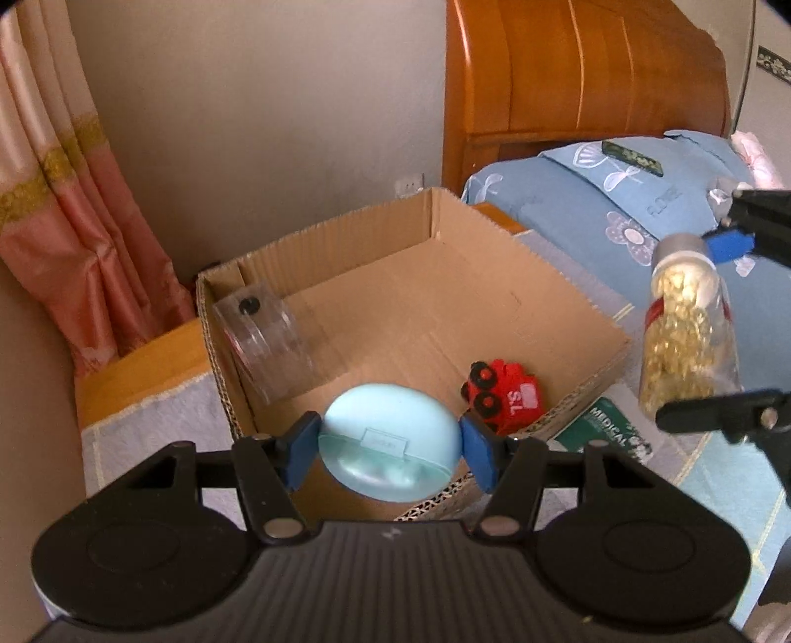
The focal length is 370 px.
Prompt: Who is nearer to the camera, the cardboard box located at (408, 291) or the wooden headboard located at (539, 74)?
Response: the cardboard box

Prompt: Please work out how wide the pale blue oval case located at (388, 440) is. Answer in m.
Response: Looks like 0.053 meters.

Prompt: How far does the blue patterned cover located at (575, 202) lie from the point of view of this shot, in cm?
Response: The depth is 65.7 centimeters.

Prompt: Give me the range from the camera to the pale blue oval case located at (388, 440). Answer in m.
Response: 0.130 meters from the camera.

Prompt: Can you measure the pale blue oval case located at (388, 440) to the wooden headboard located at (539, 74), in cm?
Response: Somewhere around 87.0 centimeters.

